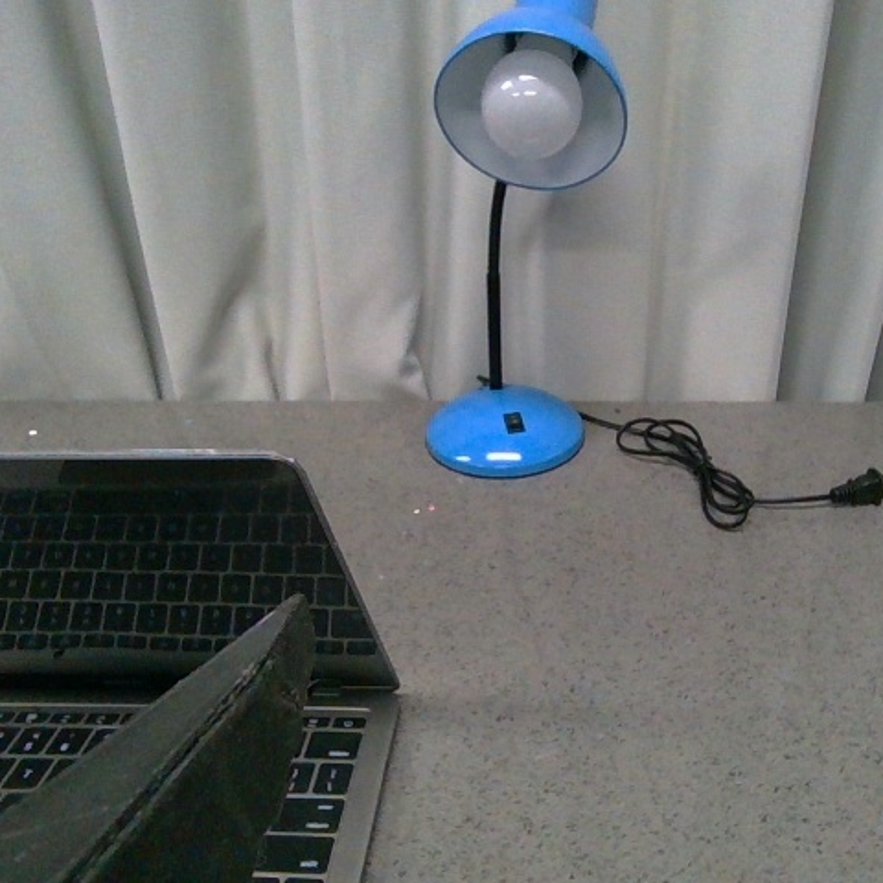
jaw tip to the blue desk lamp distance: 38.3 centimeters
jaw tip to the laptop distance: 26.9 centimeters
